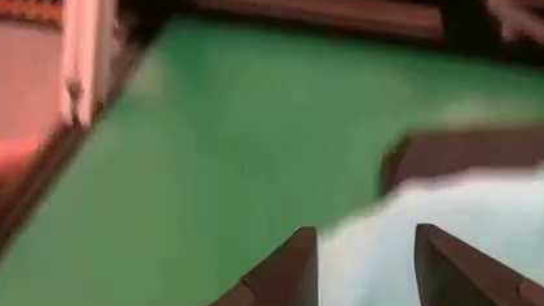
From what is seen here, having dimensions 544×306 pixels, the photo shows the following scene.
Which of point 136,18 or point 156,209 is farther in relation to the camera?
point 136,18

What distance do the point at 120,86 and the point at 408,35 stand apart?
19.7 centimetres

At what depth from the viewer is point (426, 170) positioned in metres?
0.22

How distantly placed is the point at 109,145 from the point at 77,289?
3.54 inches

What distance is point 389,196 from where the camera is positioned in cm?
21.9

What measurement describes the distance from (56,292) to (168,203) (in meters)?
0.07

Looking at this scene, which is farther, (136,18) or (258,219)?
(136,18)

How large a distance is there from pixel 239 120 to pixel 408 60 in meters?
0.12

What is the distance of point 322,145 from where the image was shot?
251 millimetres

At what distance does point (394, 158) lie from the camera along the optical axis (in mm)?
236

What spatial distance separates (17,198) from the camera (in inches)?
9.76

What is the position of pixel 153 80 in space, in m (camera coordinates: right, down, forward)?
(-0.078, -0.048, 0.301)

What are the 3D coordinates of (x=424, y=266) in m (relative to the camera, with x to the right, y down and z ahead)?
(0.034, 0.026, 0.091)

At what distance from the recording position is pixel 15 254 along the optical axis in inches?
8.90

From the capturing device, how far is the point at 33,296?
210mm

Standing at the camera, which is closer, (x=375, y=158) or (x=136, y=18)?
(x=375, y=158)

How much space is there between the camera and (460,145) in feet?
0.75

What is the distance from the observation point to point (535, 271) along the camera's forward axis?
0.535 feet

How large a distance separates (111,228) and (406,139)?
0.556 feet

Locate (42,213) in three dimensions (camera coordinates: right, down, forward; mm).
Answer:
(-122, 33, 240)

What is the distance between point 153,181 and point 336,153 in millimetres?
105
